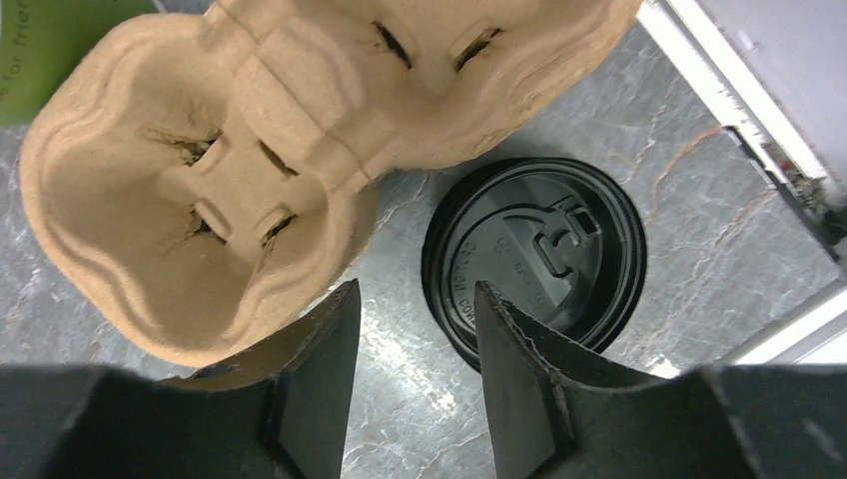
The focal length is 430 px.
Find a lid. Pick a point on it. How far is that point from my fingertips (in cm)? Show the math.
Where the fingertips would meet: pixel (416, 289), depth ≈ 15.0 cm
Lid: pixel (536, 230), depth ≈ 19.1 cm
Forward = object depth - fingertip depth = 19.1 - 15.0 = 4.1 cm
Right of the fingertips ≈ 5.3 cm
Down from the fingertips ≈ -2.2 cm
Straight-line distance = √(forward² + right² + down²) = √(4.1² + 5.3² + (-2.2)²) = 7.1 cm
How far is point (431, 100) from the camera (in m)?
0.15
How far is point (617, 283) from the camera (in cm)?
18.7
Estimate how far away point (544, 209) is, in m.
0.19
